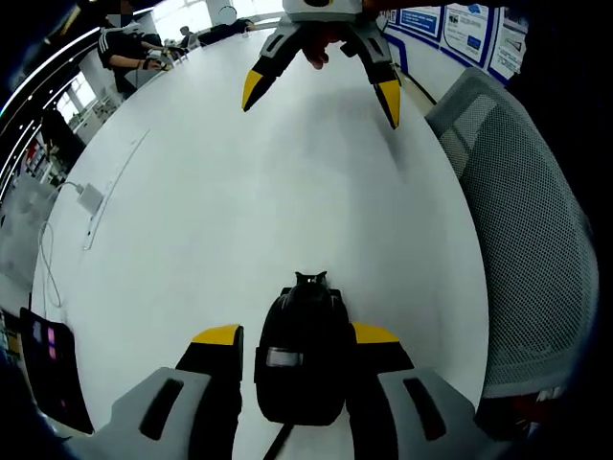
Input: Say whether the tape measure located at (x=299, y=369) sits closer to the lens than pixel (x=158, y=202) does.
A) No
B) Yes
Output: B) Yes
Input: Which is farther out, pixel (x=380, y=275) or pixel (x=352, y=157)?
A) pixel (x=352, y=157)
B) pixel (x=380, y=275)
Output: A) pixel (x=352, y=157)
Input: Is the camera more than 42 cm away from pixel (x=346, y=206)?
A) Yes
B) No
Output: B) No
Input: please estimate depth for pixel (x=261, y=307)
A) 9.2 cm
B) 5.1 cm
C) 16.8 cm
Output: C) 16.8 cm
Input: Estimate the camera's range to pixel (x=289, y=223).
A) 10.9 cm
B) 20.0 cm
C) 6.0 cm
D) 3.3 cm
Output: B) 20.0 cm
